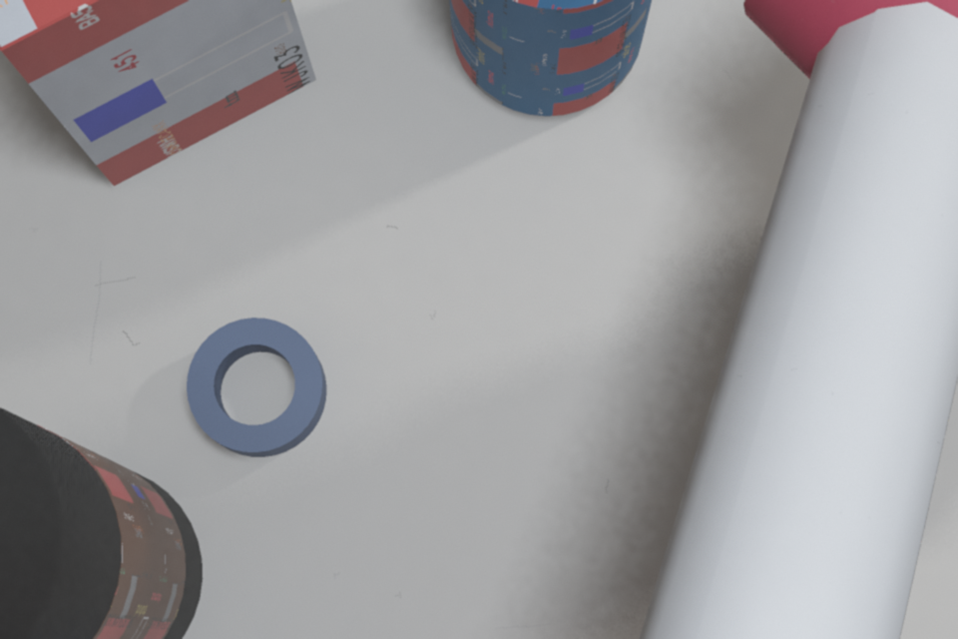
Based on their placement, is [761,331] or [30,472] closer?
[761,331]

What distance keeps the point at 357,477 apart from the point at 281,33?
0.581 ft

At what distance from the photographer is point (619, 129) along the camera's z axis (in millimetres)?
736

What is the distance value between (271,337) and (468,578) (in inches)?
4.83

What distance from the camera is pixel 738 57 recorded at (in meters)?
0.741

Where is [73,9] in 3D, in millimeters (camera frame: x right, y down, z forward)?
(-129, -99, 567)

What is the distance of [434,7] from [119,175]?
148 millimetres

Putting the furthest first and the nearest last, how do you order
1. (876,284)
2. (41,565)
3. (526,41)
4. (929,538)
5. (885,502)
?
(929,538) → (526,41) → (41,565) → (876,284) → (885,502)

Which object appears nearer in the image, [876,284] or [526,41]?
[876,284]

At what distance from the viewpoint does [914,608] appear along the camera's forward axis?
700 mm

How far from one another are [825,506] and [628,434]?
30.8 cm

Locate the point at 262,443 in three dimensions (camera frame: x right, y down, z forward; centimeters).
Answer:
(-8.4, 4.8, 69.5)

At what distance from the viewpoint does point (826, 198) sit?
0.457 metres

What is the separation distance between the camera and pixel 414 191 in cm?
73.2

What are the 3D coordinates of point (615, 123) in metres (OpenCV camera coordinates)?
(0.056, -0.081, 0.736)

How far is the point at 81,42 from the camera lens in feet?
1.938

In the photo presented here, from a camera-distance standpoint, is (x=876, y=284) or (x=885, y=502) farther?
(x=876, y=284)

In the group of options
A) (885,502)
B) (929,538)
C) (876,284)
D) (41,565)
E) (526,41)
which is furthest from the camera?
(929,538)

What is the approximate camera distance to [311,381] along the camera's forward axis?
69.9 centimetres

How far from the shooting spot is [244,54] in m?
0.674

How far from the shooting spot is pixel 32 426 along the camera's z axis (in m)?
0.512

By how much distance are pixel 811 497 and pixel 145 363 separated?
1.242 feet

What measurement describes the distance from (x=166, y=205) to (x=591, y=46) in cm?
19.5
